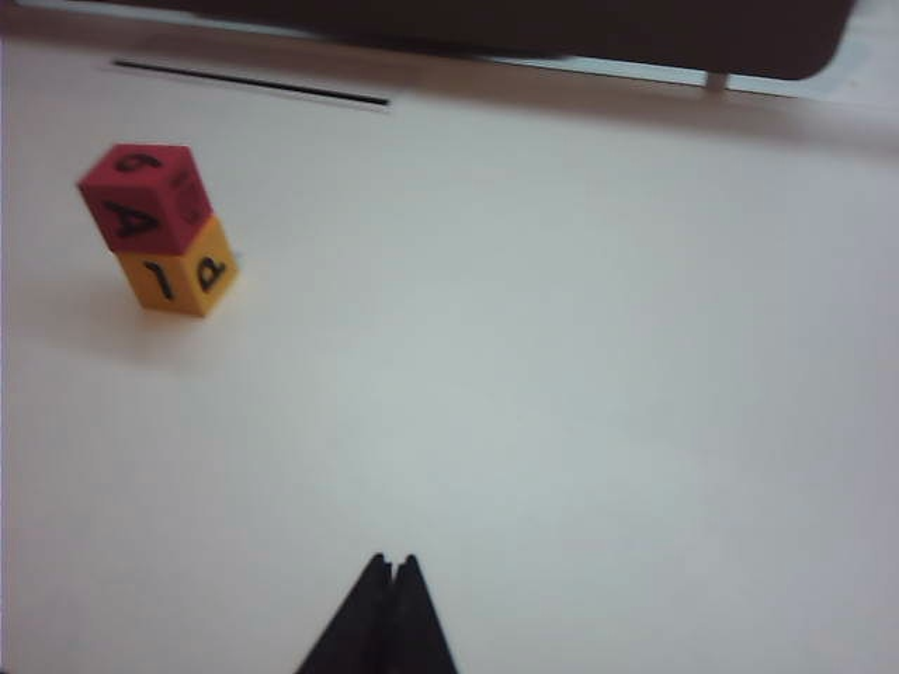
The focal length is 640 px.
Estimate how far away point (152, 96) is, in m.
0.713
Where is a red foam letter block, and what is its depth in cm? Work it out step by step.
Pixel: (145, 195)
Edge pixels: (144, 145), (144, 252)
Size in pixels = 252 - 145 = 107 px
Physical size ~ 6.8 cm
Distance from the camera = focal length * physical size / size in pixels = 640 * 6.8 / 107 = 40.7 cm
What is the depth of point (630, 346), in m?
0.415
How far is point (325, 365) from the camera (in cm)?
41.0
